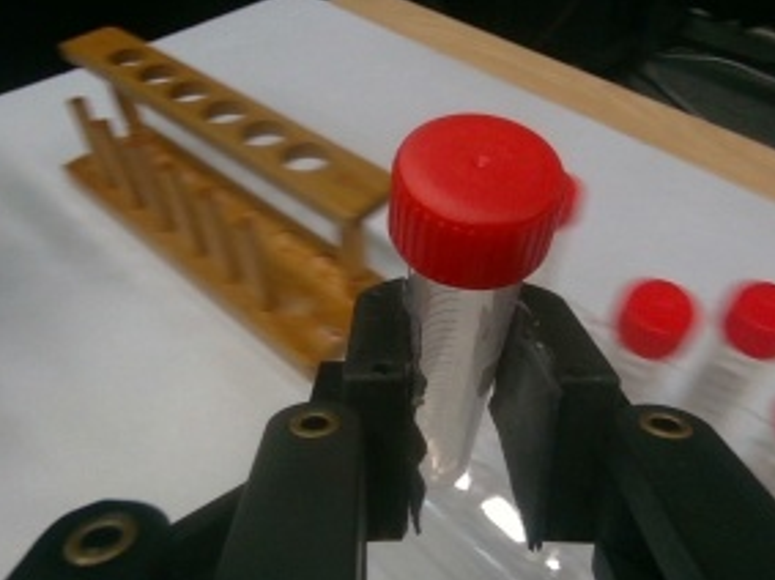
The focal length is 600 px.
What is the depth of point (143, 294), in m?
0.33
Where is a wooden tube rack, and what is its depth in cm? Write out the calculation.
Position in the image: (286, 280)
Edges: (168, 258), (254, 102)
Span in pixels = √((254 - 168)² + (258 - 102)²) = 178 px
Actual span ≈ 9.9 cm
Depth = focal length × actual span / span in pixels = 600 × 9.9 / 178 = 33.4 cm
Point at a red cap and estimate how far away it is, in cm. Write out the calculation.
Position in the image: (480, 179)
Edges: (390, 202), (562, 202)
Span in pixels = 562 - 390 = 172 px
Actual span ≈ 1.7 cm
Depth = focal length × actual span / span in pixels = 600 × 1.7 / 172 = 5.9 cm
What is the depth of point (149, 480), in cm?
25.8
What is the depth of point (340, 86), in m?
0.49
